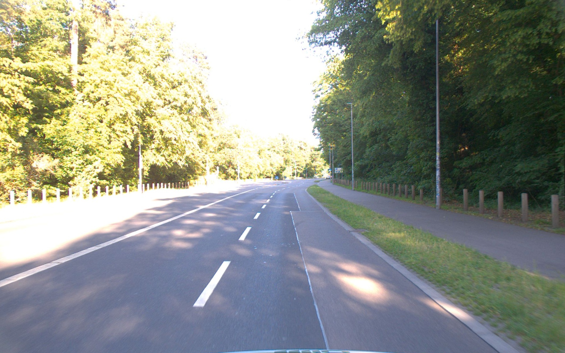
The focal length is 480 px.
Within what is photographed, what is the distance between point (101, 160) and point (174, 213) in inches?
831

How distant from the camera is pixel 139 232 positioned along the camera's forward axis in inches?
524

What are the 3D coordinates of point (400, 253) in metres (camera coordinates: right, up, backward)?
(2.32, -1.56, -9.73)

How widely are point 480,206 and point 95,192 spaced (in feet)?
102

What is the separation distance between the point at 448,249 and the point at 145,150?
46.2 meters

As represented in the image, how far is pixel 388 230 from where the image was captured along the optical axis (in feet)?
44.5

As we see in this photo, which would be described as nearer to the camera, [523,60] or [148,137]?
[523,60]

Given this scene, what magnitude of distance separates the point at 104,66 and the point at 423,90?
27.3m

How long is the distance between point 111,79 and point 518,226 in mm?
32086

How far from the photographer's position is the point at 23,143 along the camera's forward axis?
89.7 ft

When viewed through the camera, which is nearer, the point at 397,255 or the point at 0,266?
the point at 0,266

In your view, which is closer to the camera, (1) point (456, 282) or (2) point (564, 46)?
(1) point (456, 282)

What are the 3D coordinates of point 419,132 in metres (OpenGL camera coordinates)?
(6.85, 2.03, -24.64)

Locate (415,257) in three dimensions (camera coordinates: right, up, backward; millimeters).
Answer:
(2429, -1523, -9026)

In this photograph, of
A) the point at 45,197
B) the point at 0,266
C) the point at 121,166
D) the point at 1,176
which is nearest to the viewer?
the point at 0,266

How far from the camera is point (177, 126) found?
48.8 metres

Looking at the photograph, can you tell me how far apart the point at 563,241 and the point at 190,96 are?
4388cm

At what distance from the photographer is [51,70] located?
33.7m

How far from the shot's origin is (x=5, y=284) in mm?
6760

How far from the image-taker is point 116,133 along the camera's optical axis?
3985 centimetres

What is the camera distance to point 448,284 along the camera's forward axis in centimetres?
696

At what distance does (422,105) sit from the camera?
2507 cm

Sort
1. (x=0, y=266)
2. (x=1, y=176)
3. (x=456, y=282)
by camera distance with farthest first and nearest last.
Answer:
(x=1, y=176), (x=0, y=266), (x=456, y=282)
